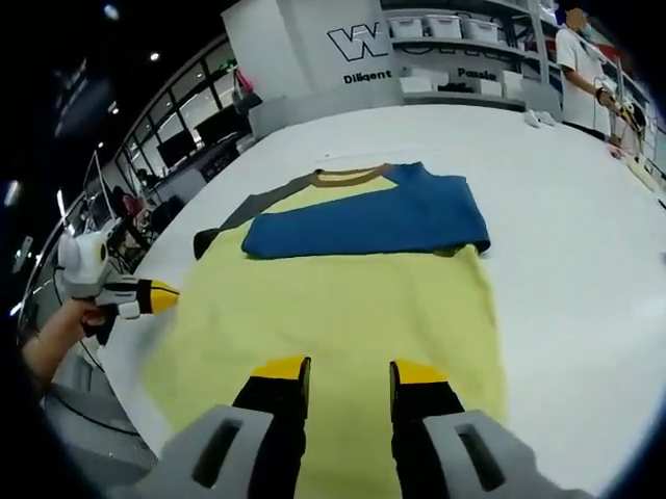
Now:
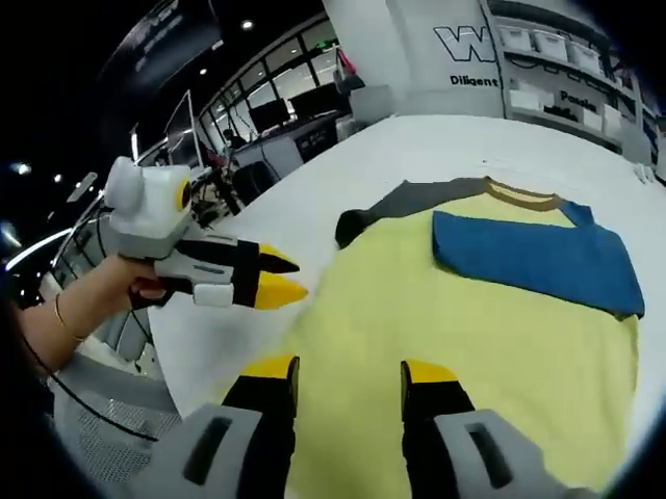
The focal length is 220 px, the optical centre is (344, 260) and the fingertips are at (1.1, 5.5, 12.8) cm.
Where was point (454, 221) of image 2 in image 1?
[270, 218]
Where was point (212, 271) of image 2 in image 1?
[125, 296]
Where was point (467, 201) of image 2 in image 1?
[292, 197]
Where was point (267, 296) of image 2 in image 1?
[158, 304]
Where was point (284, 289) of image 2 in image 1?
[165, 298]
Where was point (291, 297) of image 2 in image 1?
[170, 302]
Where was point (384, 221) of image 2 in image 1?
[224, 233]
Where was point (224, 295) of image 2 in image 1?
[134, 309]
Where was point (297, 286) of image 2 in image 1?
[171, 294]
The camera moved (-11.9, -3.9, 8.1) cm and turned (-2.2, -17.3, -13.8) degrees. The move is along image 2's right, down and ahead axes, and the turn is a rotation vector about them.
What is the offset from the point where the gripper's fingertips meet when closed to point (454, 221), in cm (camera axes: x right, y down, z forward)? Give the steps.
Same point in image 1: (270, 218)
Lens distortion: too large to triangulate
Depth ≈ 22.6 cm
Right of the camera ≈ 12.5 cm
Down from the camera ≈ -4.4 cm
From the fingertips = (right, down, depth) - fingertips = (12.5, -4.4, 22.6) - (1.1, 5.5, 12.8) = (11.4, -9.9, 9.8) cm
Would closing now pinch that exact spot? no
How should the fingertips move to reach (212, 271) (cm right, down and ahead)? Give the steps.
Same point in image 1: (125, 296)
Lens distortion: too large to triangulate
Depth ≈ 14.9 cm
Right of the camera ≈ -10.3 cm
Down from the camera ≈ 0.9 cm
From the fingertips = (right, down, depth) - fingertips = (-10.3, 0.9, 14.9) - (1.1, 5.5, 12.8) = (-11.4, -4.6, 2.1) cm
Would closing now pinch that exact spot? no
